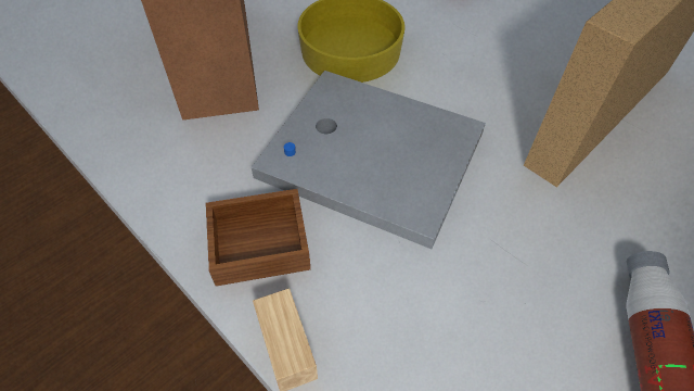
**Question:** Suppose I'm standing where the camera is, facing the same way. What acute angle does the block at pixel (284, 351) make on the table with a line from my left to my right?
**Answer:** Roughly 69 degrees.

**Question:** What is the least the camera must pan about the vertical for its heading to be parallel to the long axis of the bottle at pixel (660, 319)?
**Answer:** Roughly 8 degrees.

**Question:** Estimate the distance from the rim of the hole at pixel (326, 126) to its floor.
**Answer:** Roughly 1.5 cm.

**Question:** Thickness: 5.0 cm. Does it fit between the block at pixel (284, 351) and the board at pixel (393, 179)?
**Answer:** Yes.

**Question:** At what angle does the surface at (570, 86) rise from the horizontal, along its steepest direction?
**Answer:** Roughly 90 degrees.

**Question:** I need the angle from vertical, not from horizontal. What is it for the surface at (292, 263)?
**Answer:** Roughly 1 degree.

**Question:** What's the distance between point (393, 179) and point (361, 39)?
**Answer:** Roughly 22.9 cm.

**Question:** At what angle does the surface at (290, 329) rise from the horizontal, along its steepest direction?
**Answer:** Roughly 0 degrees.

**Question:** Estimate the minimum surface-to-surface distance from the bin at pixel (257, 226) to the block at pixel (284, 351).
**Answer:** Roughly 3.0 cm.

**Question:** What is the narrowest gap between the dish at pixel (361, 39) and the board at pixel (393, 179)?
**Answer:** Roughly 0.4 cm.

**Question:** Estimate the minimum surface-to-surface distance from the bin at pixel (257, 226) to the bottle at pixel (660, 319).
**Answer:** Roughly 26.2 cm.

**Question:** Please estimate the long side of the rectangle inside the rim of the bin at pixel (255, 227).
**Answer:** Roughly 7.2 cm.

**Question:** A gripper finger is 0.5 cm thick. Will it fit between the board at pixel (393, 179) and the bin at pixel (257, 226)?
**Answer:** Yes.

